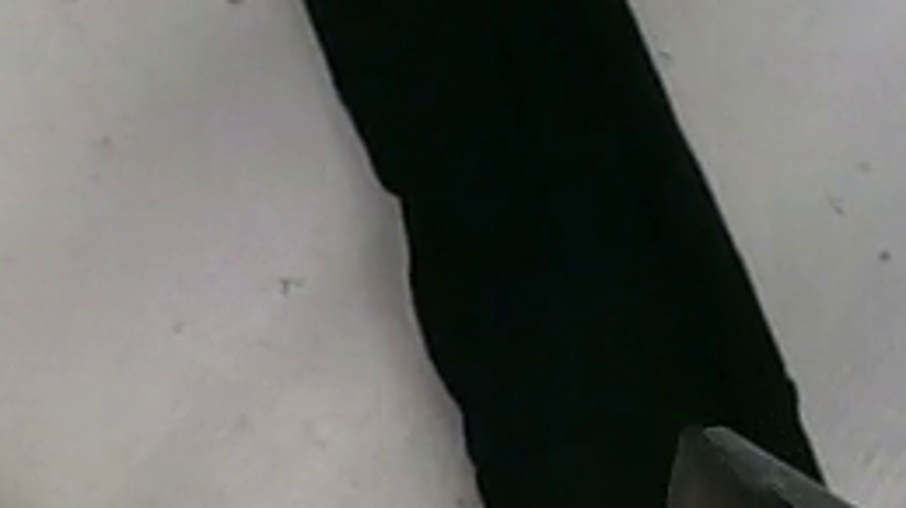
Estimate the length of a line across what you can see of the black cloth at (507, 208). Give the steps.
Actual size: about 8.7 cm
Edge pixels: (406, 244), (687, 146)
Apparent size = sqrt((687 - 406)^2 + (244 - 146)^2) = 298 px
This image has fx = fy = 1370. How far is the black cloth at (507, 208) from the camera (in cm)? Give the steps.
Distance from the camera = focal length * actual size / apparent size = 1370 * 8.7 / 298 = 40.0 cm
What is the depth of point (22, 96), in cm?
39.9
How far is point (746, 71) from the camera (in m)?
0.404
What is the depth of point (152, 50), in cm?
40.3
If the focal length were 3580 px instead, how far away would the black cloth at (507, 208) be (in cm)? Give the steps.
Distance from the camera = focal length * actual size / apparent size = 3580 * 8.7 / 298 = 104.5 cm
